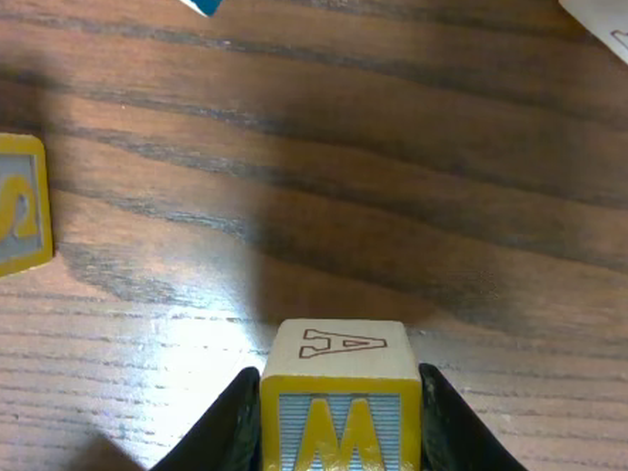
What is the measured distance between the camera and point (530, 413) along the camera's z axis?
11.4cm

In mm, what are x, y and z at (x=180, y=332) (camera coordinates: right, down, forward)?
(-33, 24, 117)

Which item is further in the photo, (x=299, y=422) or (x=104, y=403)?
(x=104, y=403)

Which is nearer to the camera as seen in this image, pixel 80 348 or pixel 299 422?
pixel 299 422

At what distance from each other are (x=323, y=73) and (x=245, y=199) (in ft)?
0.11

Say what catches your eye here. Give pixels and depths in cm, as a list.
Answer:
- desk [451,197]: 10.6 cm
- yellow-framed block [339,356]: 8.3 cm

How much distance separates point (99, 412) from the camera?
12.2 cm

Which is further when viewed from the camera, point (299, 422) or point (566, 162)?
point (566, 162)

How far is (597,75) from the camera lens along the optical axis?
3.93 inches

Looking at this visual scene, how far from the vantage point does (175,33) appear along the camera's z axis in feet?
0.34

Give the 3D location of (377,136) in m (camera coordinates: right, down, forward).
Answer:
(0.015, -0.023, 0.106)

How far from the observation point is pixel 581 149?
103 mm

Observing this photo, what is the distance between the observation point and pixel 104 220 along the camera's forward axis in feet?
0.37

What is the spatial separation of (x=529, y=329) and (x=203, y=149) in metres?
0.09

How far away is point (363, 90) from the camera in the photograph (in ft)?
0.34

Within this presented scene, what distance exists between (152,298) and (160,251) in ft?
0.04

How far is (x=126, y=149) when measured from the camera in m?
0.11

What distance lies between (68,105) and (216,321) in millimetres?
62
